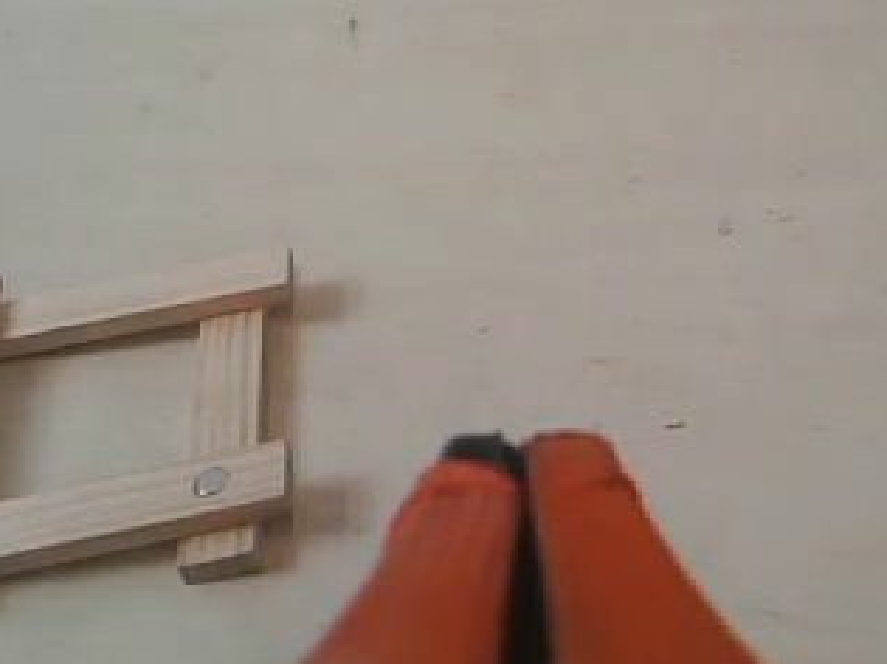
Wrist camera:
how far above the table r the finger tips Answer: 0.170 metres.
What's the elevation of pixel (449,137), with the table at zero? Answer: 0.000 metres.
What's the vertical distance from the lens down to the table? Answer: 0.267 metres.
